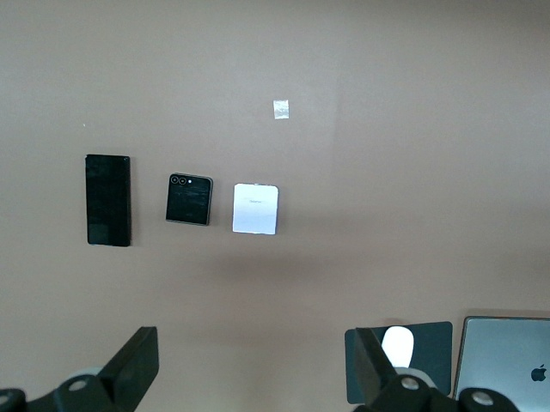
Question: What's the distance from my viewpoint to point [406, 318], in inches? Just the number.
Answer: 24.8

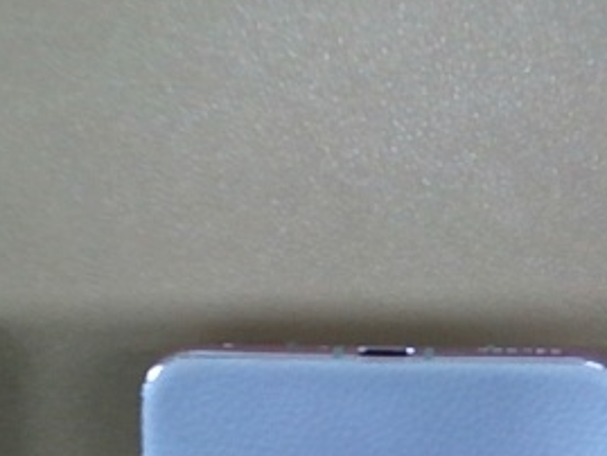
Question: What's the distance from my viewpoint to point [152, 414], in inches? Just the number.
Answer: 5.0

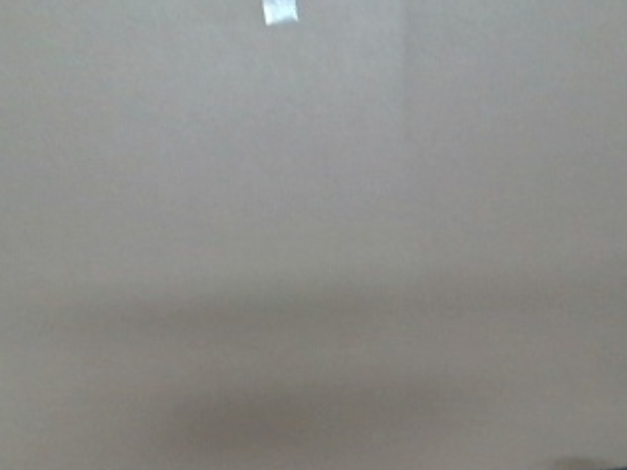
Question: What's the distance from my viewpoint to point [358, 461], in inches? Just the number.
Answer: 25.0

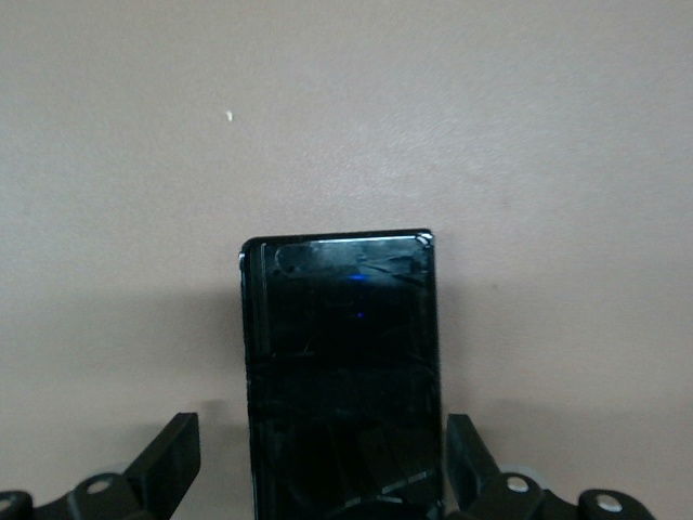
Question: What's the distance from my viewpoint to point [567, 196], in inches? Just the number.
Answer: 6.2

